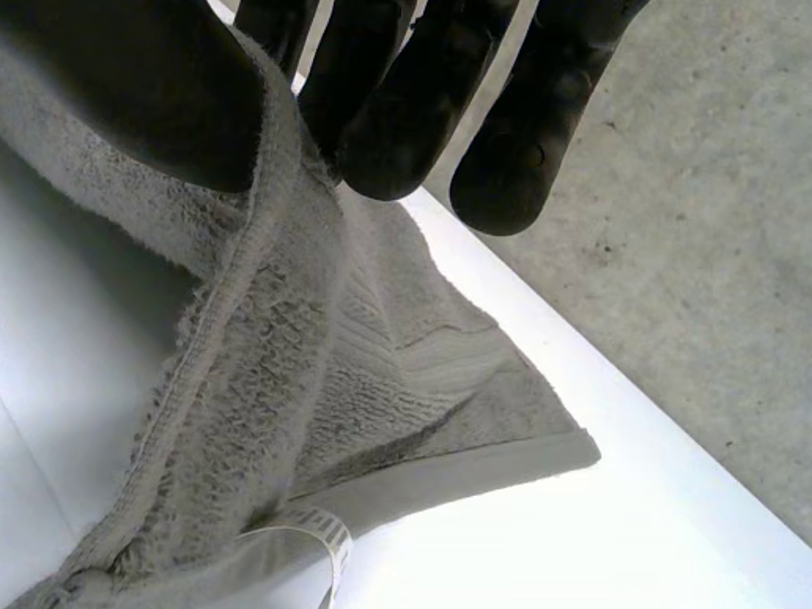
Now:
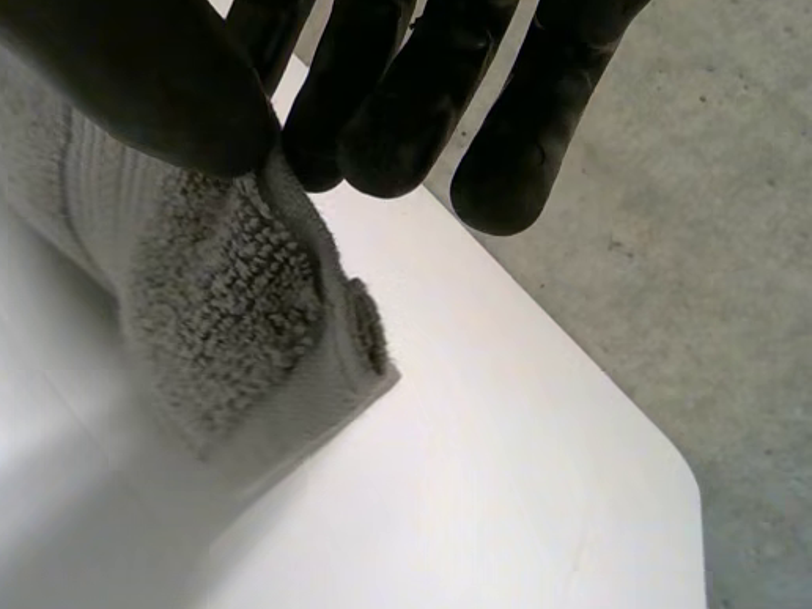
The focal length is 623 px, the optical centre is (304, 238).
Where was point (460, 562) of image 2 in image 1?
out of view
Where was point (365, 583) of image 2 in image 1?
out of view
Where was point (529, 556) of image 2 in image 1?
out of view
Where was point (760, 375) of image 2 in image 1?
out of view
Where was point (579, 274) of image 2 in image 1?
[783, 430]
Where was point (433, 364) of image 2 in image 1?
[640, 558]
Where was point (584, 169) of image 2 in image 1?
[778, 291]
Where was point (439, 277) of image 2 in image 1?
[606, 427]
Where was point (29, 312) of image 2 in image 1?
[85, 463]
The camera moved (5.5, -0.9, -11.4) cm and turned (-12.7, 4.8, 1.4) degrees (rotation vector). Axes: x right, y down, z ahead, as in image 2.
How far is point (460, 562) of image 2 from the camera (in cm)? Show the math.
Same point in image 1: out of view, so can't triangulate
Estimated depth ≈ 37.5 cm
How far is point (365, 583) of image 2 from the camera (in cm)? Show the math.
Same point in image 1: out of view, so can't triangulate
Estimated depth ≈ 32.4 cm
